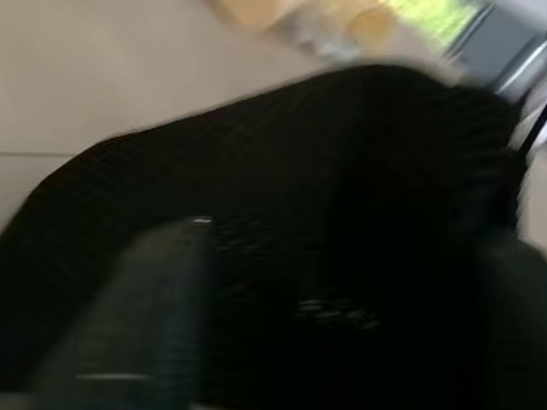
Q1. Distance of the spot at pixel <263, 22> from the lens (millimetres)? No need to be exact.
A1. 387 mm.

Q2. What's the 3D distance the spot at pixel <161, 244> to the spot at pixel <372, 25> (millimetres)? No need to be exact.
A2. 413 mm.

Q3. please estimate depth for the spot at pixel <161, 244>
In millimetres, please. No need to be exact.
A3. 85 mm.

